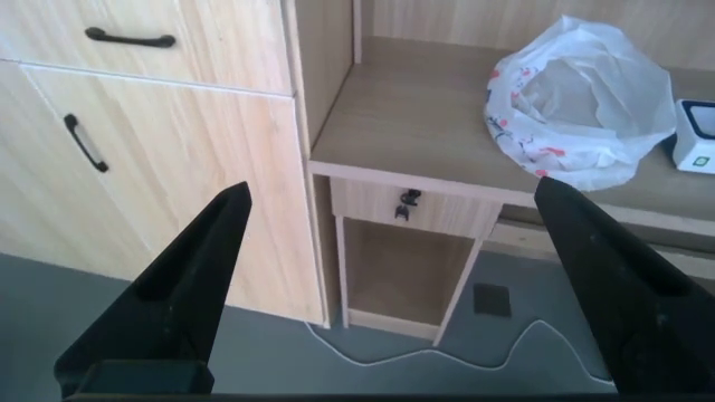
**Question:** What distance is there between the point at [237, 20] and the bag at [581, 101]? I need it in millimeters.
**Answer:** 616 millimeters

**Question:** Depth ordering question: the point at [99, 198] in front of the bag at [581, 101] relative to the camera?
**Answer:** no

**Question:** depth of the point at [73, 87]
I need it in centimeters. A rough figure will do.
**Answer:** 57 centimeters

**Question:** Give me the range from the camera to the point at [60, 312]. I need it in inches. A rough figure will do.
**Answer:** 43 inches

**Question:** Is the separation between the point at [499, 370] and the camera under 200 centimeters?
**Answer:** yes

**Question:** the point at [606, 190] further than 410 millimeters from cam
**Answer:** yes

